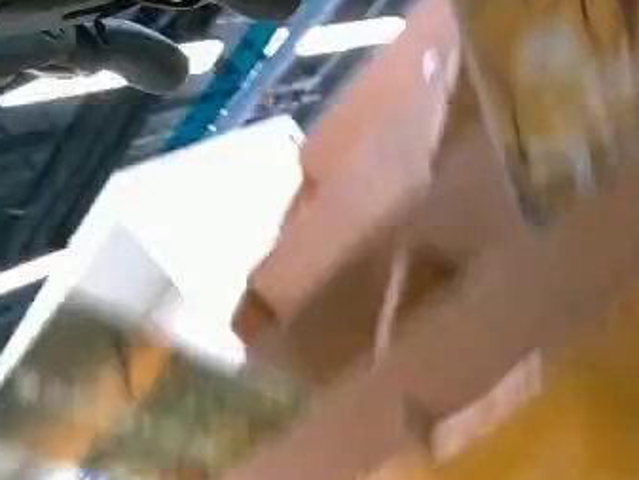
**Question:** distance point (346, 431) and point (230, 439)
In inches, please. No need to be exact. Just the number.
**Answer:** 1

**Question:** Determine whether point (365, 452) is positioned farther from the camera than point (402, 67).
**Answer:** No

**Question:** Depth estimate for point (419, 471), please. In inches, please. No need to be exact. Just the number.
**Answer:** 5

**Question:** Guess how far point (450, 399) is from the lens. In inches, please. No need to be exact. Just the number.
**Answer:** 4

**Question:** Point (433, 389) and point (230, 439): which is further from the camera?
**Answer:** point (230, 439)

